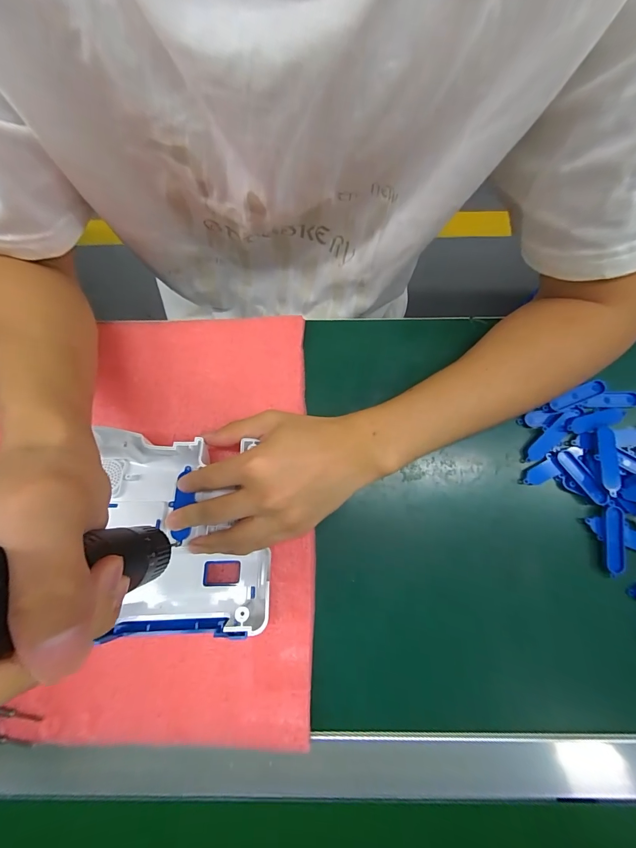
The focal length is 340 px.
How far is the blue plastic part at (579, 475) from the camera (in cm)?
28.3
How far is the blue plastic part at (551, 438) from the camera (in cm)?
29.2
